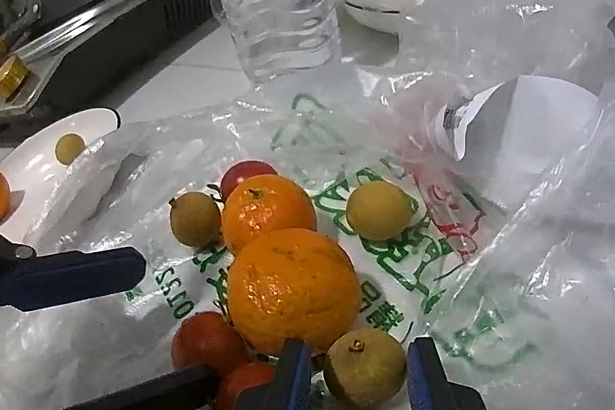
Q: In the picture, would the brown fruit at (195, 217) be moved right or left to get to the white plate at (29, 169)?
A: Left
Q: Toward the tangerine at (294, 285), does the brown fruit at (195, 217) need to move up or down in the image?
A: Down
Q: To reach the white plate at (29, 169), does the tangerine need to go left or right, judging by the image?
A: Left
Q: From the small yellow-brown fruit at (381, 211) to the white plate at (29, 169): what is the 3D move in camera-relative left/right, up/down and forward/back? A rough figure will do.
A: Left 284 mm, then up 46 mm, then forward 120 mm
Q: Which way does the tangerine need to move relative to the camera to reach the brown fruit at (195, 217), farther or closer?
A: Farther
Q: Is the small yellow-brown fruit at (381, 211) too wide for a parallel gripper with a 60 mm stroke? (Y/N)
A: N
